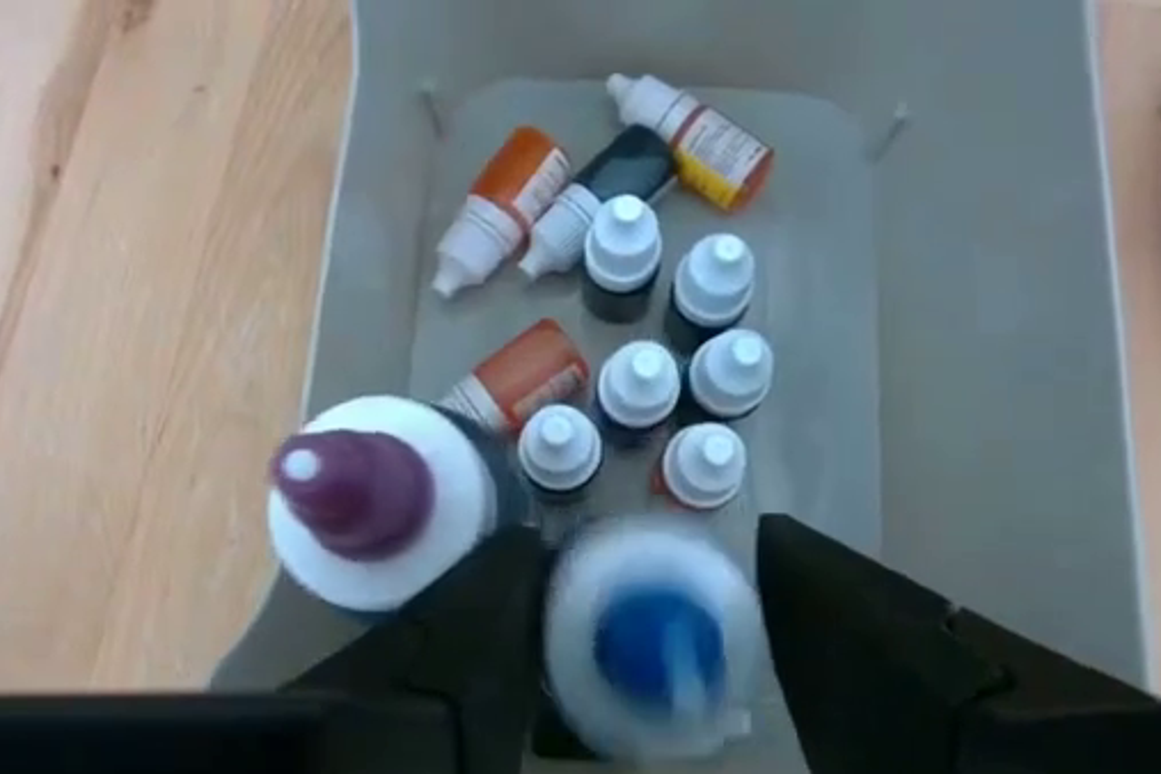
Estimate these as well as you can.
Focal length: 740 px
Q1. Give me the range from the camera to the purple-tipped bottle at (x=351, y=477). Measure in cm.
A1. Depth: 8.8 centimetres.

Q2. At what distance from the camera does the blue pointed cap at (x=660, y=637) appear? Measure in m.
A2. About 0.091 metres.

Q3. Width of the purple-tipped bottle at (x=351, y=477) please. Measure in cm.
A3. Somewhere near 1.9 centimetres.

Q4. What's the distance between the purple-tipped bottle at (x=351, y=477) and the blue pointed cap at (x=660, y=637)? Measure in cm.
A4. Roughly 4.2 centimetres.

